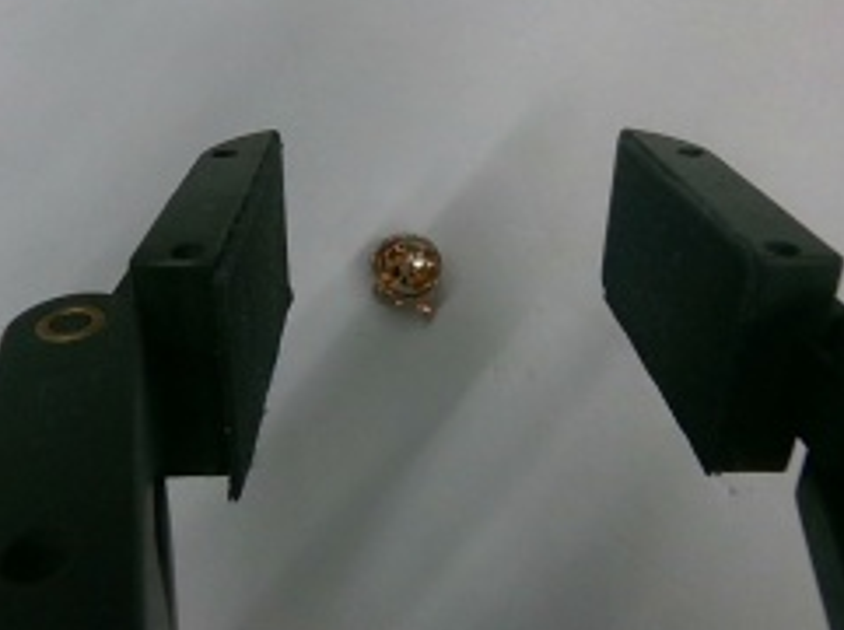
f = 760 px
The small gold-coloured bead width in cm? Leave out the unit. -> 1.1
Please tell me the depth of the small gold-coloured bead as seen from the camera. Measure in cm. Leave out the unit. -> 12.7
